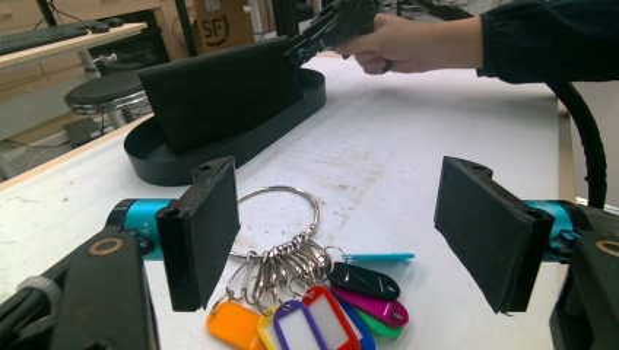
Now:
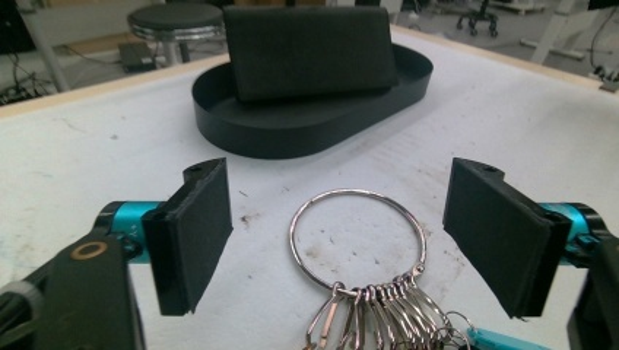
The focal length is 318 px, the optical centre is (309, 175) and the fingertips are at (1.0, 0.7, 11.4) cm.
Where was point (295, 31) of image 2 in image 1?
[205, 77]
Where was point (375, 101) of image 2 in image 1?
[282, 116]
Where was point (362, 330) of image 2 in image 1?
[267, 277]
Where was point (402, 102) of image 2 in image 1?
[305, 113]
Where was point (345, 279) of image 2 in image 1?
[258, 249]
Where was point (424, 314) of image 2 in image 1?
[310, 254]
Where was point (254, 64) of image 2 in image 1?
[175, 113]
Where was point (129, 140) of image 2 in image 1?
[78, 199]
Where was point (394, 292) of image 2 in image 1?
[291, 246]
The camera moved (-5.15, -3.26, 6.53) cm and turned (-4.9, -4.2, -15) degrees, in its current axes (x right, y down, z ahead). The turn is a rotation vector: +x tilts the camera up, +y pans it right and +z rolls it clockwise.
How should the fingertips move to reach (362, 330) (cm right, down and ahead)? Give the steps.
Same point in image 1: (267, 277)
Lens distortion: small
Corrected for the turn = (267, 277) rotated by (4.9, 4.2, 15) degrees = (270, 236)
Parallax in y = 236 - 330 = -94 px
Pixels from centre = 236 - 175 = 61 px
Depth = (focal length * move down - pixels from centre * move ahead) / parallax = (318 * (-3.26) - 61 * 6.53) / (-94) = (-1036.68 - 398.33) / (-94) = -1435.01 / (-94) = 15.3 cm
Right of the camera = (x - centre x) * depth / focal length = (362 - 309) * 15.3 / 318 = 2.6 cm
Down from the camera = (y - centre y) * depth / focal length = (330 - 175) * 15.3 / 318 = 7.5 cm
Offset = (right, down, depth) - fingertips = (2.6, 7.5, 15.3) - (1.0, 0.7, 11.4) = (1.6, 6.8, 3.9) cm
If I closed now, would that point be between the fingertips? no
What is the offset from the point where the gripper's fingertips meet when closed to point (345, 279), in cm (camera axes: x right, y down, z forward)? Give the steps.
Same point in image 1: (258, 249)
Lens distortion: small
Corrected for the turn = (258, 249) rotated by (4.9, 4.2, 15) degrees = (269, 208)
Parallax in x = 269 - 345 = -76 px
Pixels from centre = 269 - 309 = -40 px
Depth = (focal length * move right - pixels from centre * move ahead) / parallax = (318 * (-5.15) - (-40) * 6.53) / (-76) = (-1637.7 - (-261.2)) / (-76) = -1376.5 / (-76) = 18.1 cm
Right of the camera = (x - centre x) * depth / focal length = (345 - 309) * 18.1 / 318 = 2.0 cm
Down from the camera = (y - centre y) * depth / focal length = (279 - 175) * 18.1 / 318 = 5.9 cm
Offset = (right, down, depth) - fingertips = (2.0, 5.9, 18.1) - (1.0, 0.7, 11.4) = (1.0, 5.2, 6.7) cm
If I closed now, would that point be between the fingertips? no
